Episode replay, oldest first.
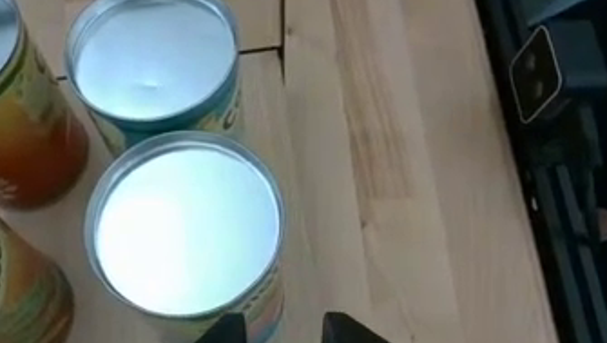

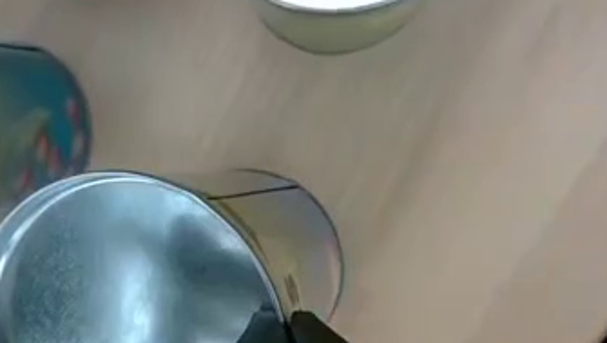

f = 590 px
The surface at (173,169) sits 10 in from the camera.
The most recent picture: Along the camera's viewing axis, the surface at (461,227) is 10 in out.
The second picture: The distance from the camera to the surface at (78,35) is 10 in.
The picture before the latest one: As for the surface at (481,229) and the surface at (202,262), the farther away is the surface at (481,229).
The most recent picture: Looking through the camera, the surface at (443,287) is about 11 in away.
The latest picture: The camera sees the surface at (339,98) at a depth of 10 in.
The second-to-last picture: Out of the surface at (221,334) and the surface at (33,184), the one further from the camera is the surface at (33,184).
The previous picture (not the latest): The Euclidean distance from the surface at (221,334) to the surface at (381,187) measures 11 in.
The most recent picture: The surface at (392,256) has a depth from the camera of 10 in.
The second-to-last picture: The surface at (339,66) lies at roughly 16 in from the camera.
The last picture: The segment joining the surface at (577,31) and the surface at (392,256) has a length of 5 in.
